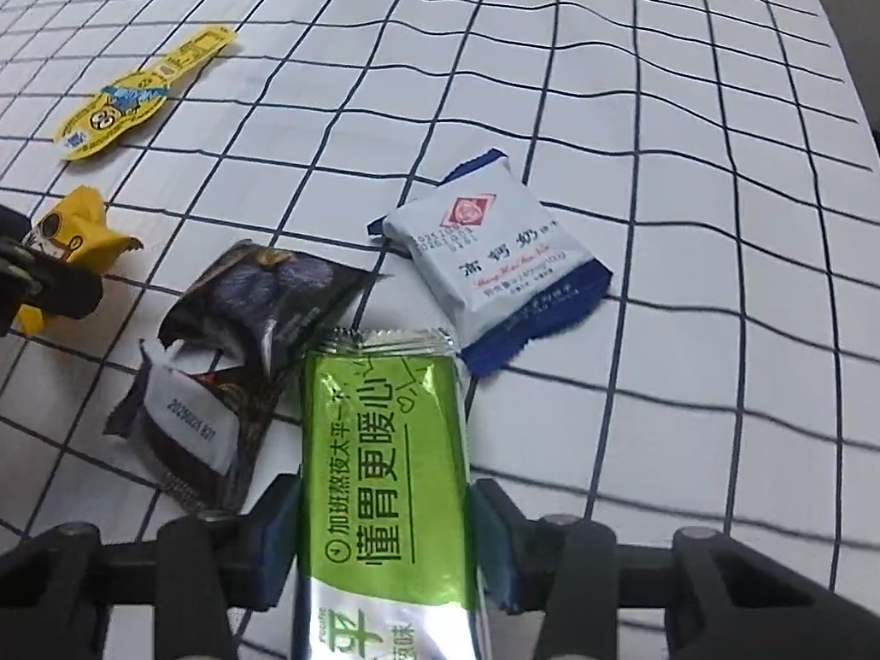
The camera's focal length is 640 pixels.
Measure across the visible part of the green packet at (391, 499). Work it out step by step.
True size ~ 3.5 cm
Edge pixels: (303, 499), (464, 499)
Apparent size = 464 - 303 = 161 px
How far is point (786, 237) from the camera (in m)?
0.228
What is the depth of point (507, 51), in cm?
29.9
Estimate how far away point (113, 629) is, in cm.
18.2
